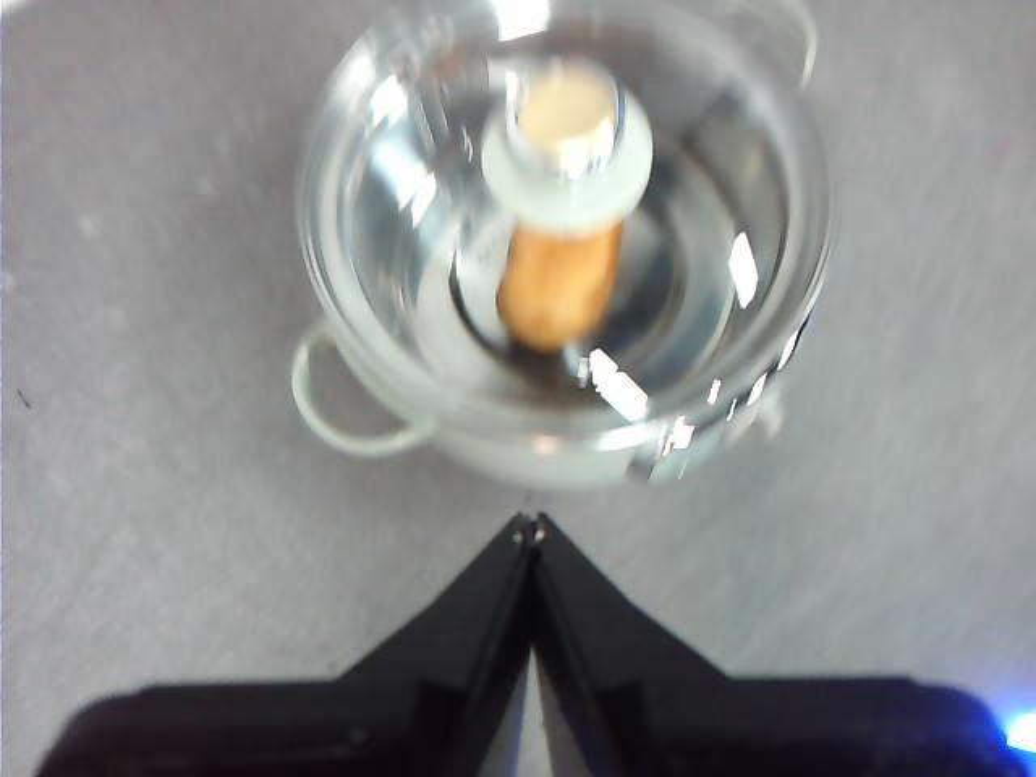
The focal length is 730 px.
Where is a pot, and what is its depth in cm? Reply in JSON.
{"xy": [384, 243], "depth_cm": 37.5}
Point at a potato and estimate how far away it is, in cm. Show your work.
Location: (559, 284)
Endpoints: (499, 287), (612, 287)
Apparent span = 612 − 499 = 113 px
Physical span ≈ 5.4 cm
Depth = focal length × physical span / apparent span = 730 × 5.4 / 113 = 34.9 cm
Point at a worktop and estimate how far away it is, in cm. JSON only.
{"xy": [146, 324], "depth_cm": 48.5}
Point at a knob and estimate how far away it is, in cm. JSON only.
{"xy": [568, 146], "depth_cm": 27.8}
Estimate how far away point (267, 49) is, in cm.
53.0
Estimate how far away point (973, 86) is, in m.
0.488
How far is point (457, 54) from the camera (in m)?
0.365
